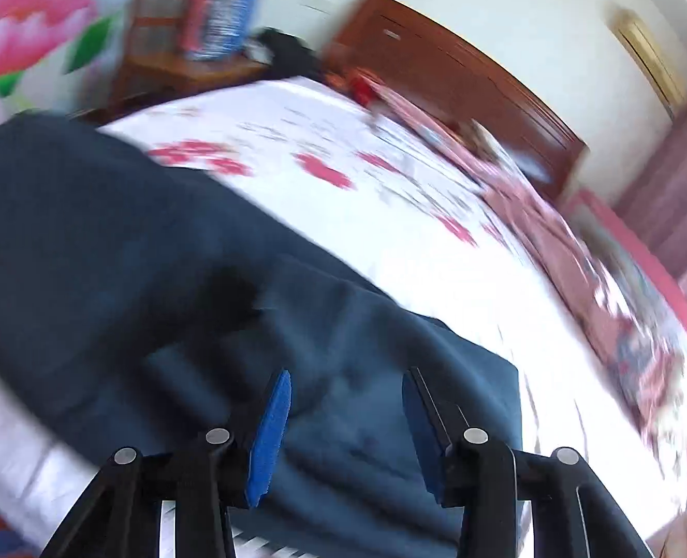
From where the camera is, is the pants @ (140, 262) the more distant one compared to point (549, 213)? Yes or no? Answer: no
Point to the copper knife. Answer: no copper knife visible
